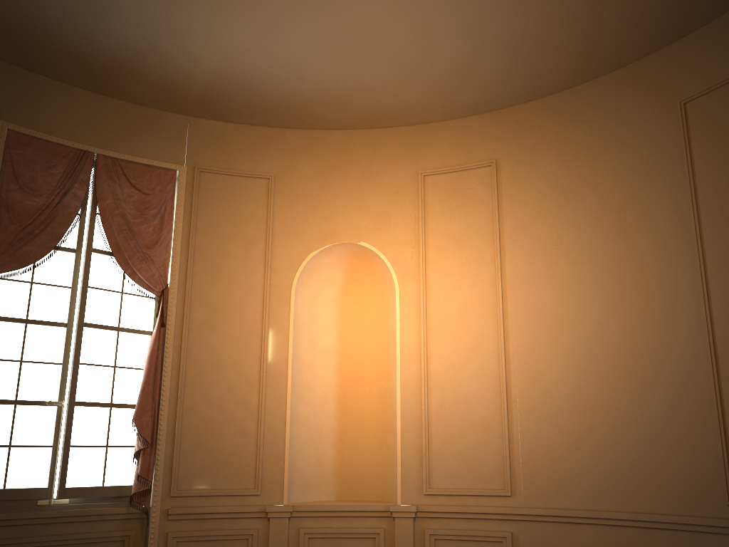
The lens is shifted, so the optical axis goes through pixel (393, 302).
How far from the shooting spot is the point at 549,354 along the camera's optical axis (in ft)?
16.2

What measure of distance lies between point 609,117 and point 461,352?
7.28ft

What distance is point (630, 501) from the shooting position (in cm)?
440

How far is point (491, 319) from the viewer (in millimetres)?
5237

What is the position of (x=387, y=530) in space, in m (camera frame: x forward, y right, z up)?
(5.09, -0.05, -1.84)

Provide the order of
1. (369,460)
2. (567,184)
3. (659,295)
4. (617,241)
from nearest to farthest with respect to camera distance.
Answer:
(659,295) → (617,241) → (567,184) → (369,460)

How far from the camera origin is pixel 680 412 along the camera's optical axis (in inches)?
168

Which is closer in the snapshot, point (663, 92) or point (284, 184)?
point (663, 92)

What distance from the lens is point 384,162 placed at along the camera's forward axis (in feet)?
19.2

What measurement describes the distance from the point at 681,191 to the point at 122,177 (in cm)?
443

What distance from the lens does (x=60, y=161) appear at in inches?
199

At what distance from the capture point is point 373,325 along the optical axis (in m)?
5.90

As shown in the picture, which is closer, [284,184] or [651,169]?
[651,169]

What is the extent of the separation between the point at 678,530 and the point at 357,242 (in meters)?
3.37

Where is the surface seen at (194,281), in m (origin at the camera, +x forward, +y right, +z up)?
(5.39, -1.70, 0.18)

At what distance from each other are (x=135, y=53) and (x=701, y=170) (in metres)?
4.25

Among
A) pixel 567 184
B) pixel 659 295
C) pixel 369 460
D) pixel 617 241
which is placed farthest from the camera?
pixel 369 460

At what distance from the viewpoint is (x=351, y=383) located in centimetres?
585

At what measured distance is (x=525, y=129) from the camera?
17.9 ft

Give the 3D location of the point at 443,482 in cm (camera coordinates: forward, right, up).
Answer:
(508, 40, -145)

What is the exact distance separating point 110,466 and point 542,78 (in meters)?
4.65

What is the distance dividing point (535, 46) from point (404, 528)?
386cm

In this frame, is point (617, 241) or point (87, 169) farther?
point (87, 169)
